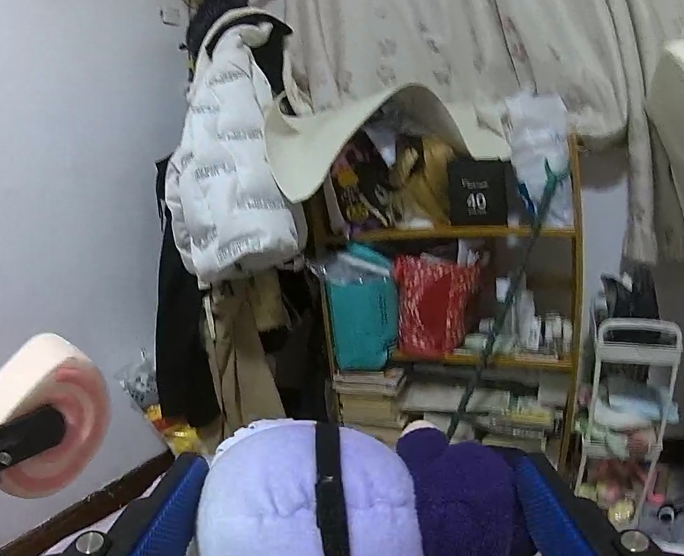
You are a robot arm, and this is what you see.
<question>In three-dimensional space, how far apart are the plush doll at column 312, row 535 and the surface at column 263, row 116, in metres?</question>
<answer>roughly 1.073 m</answer>
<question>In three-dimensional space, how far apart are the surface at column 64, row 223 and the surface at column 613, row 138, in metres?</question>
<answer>roughly 1.581 m</answer>
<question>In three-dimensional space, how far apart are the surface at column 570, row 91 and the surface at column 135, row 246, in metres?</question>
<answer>roughly 1.398 m</answer>
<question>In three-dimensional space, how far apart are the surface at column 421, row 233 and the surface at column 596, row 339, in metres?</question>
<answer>roughly 0.488 m</answer>
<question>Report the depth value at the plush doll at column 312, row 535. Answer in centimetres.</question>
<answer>It's 7.4 cm away.</answer>
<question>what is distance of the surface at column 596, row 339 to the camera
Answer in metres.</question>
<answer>That's 0.711 m.</answer>
